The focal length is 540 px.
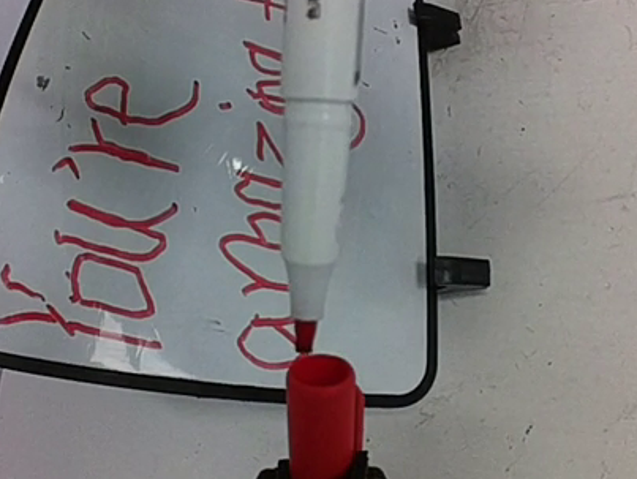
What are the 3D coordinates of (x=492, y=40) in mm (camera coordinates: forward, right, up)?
(301, 106, 121)

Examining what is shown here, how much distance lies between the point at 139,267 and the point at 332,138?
0.518 feet

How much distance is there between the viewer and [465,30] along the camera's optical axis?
1.031ft

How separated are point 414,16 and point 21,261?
0.825 feet

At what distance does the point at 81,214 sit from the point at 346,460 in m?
0.156

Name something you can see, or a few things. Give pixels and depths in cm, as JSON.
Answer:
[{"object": "cap", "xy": [323, 445], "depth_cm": 8.3}, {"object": "marker", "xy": [321, 113], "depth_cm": 6.3}]

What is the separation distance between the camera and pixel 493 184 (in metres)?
0.276

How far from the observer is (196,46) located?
0.238 metres

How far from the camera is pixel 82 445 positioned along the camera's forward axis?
1.319 ft

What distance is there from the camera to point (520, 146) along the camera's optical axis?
272mm

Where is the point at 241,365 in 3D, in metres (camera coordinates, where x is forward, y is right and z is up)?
(0.209, -0.031, -0.050)

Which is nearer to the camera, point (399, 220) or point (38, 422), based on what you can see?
point (399, 220)

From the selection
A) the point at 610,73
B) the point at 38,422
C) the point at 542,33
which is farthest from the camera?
the point at 38,422

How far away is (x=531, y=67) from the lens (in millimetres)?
281

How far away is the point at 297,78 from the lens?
0.203 feet

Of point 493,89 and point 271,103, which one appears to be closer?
point 271,103

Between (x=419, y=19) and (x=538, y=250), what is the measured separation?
15.1cm

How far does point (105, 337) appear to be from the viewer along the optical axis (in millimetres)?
190
